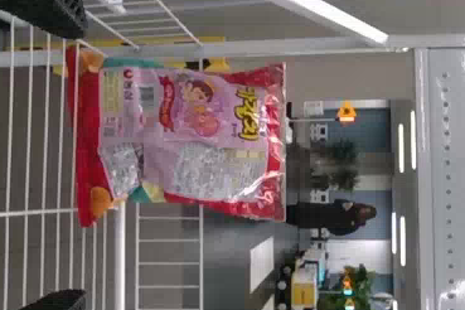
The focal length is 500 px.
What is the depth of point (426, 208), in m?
0.54
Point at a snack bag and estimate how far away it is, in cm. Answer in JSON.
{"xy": [172, 135], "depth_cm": 48.8}
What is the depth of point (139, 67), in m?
0.50
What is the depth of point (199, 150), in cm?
49.5
